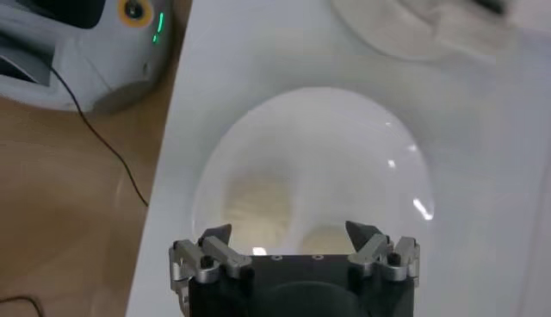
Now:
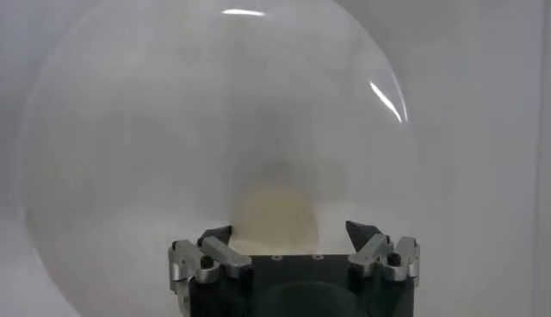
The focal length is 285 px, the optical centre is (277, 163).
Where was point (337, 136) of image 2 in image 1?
[380, 203]
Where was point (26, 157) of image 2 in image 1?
[200, 187]
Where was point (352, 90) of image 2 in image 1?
[396, 173]
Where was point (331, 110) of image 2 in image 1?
[379, 185]
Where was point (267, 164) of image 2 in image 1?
[330, 213]
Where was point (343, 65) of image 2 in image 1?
[393, 156]
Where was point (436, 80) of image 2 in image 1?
[458, 173]
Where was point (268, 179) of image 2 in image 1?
[329, 224]
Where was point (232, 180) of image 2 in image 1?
[306, 220]
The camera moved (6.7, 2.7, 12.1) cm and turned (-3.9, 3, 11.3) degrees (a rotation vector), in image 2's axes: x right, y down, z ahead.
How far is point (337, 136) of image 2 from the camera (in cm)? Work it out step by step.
Match in image 1: (380, 203)
Lens distortion: small
With the camera's turn undone = (380, 203) rotated by (3.9, -3, -11.3) degrees = (367, 164)
Parallax in x = 367 - 337 = 30 px
Pixels from centre = 367 - 277 = 90 px
Depth = (focal length · move right - pixels from centre · move ahead) / parallax = (285 · 6.7 - 90 · 12.1) / 30 = (1909.5 - 1089) / 30 = 820.5 / 30 = 27.4 cm
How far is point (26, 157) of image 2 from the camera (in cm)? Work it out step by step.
Match in image 1: (200, 187)
Lens distortion: small
With the camera's turn undone = (200, 187) rotated by (3.9, -3, -11.3) degrees = (189, 184)
Parallax in x = 189 - 26 = 163 px
Pixels from centre = 189 - 277 = -88 px
Depth = (focal length · move right - pixels from centre · move ahead) / parallax = (285 · 6.7 - (-88) · 12.1) / 163 = (1909.5 - (-1064.8)) / 163 = 2974.3 / 163 = 18.2 cm
